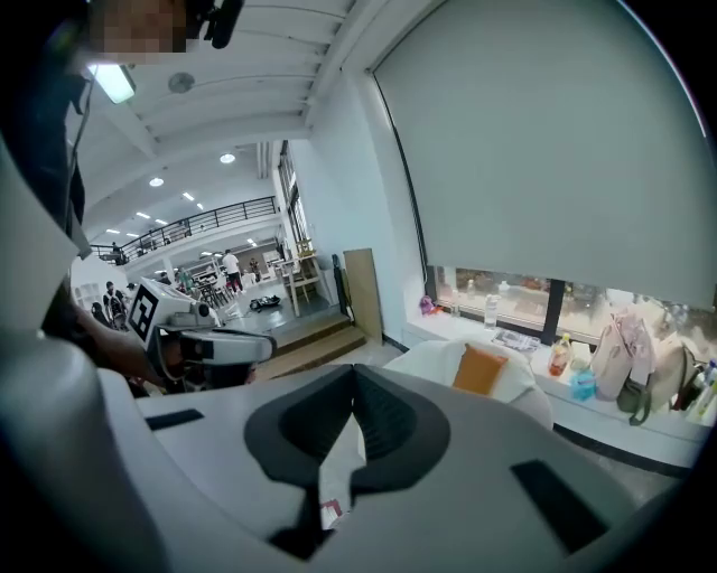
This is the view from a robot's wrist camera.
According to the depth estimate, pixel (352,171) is 1.36 metres from the camera.
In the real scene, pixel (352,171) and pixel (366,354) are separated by 1.79 metres, point to point.
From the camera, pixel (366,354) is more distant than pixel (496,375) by 1.15 metres.
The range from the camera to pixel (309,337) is 1.90 metres.
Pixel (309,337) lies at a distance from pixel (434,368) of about 1.47 metres.
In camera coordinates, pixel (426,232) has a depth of 1.22 metres.
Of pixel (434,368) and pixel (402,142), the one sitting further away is pixel (402,142).
